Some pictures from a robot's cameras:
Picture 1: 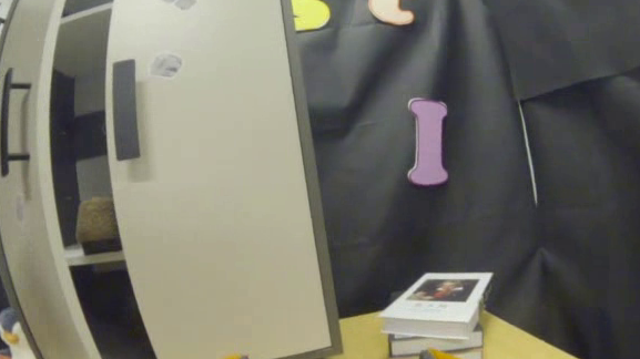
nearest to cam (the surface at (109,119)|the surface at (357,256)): surface at (109,119)
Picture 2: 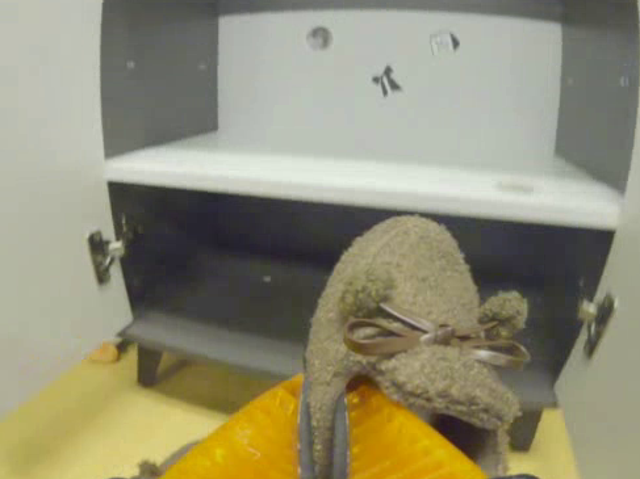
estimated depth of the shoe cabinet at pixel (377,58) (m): 0.51
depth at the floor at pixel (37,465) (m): 0.32
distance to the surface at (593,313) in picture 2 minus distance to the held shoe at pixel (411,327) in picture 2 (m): 0.12
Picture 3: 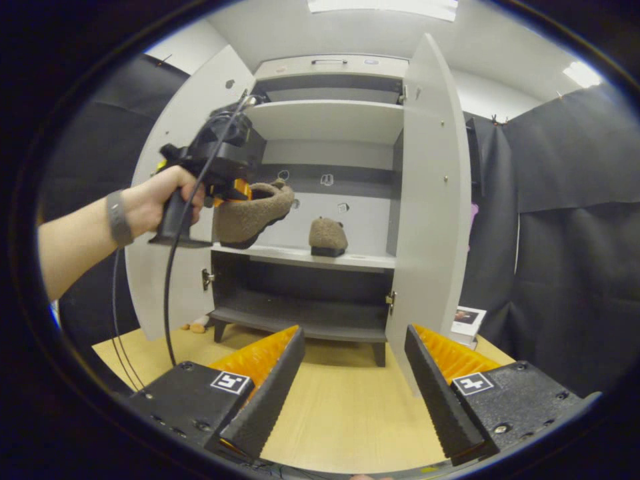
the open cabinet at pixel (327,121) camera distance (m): 0.56
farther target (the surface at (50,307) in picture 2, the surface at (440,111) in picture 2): surface at (440,111) in picture 2
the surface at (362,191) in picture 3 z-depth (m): 0.70
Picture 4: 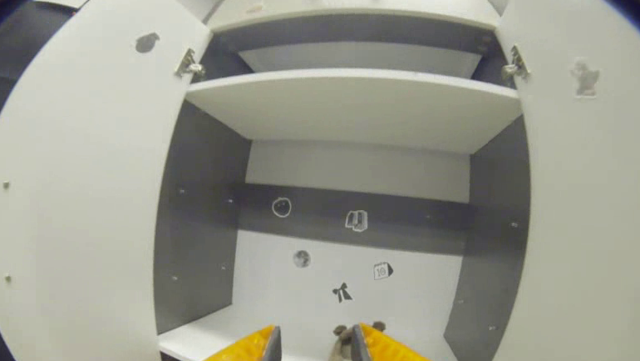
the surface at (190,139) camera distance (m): 0.40
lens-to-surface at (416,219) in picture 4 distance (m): 0.49
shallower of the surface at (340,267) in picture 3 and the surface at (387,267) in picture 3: surface at (387,267) in picture 3
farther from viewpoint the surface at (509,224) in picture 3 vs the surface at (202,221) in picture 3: surface at (509,224) in picture 3
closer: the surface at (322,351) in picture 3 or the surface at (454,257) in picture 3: surface at (454,257) in picture 3
